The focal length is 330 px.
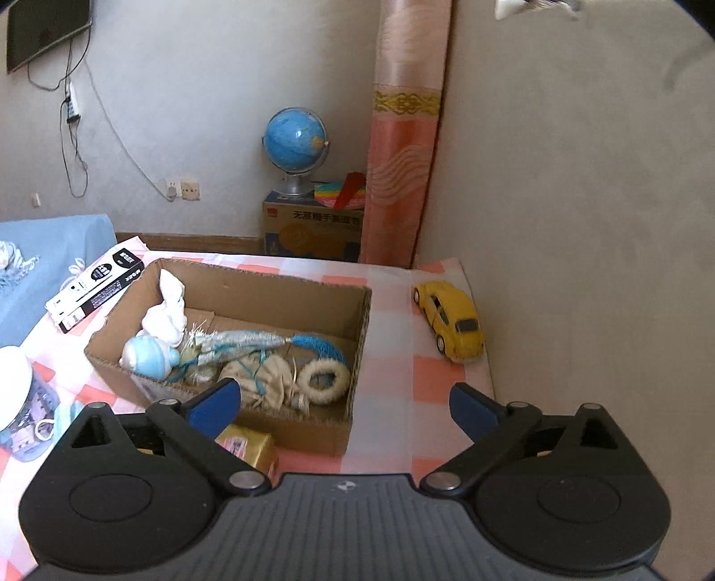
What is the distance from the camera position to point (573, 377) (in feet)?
0.591

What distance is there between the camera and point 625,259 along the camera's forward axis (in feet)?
0.457

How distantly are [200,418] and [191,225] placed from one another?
1.432 m

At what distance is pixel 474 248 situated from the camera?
41.8 cm

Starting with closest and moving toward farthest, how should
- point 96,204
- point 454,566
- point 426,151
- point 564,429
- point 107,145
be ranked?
point 454,566, point 564,429, point 426,151, point 107,145, point 96,204

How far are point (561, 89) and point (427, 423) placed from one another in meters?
0.312

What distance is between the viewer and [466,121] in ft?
1.523

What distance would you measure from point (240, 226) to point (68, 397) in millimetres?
1158

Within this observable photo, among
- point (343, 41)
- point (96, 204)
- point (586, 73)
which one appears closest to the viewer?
point (586, 73)

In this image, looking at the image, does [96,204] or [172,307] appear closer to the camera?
[172,307]

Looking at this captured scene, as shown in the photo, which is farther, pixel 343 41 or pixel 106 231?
pixel 343 41

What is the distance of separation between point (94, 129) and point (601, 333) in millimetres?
1712

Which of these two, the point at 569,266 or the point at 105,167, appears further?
the point at 105,167

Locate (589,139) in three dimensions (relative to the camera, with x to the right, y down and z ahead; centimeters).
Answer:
(17.0, -11.7, 16.5)

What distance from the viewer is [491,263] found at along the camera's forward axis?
0.351 m

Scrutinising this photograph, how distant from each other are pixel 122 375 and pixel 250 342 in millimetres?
111

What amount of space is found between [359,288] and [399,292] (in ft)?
0.400

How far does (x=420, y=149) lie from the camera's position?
0.686 m

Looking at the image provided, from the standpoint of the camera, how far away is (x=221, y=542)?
0.122 ft

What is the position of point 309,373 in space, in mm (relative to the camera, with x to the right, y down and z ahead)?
(-32, 57, 278)

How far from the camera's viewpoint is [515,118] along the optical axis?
28.3cm

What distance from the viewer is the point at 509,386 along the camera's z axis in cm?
27.3

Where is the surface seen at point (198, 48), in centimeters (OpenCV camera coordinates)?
(-52.4, -91.2, 82.6)
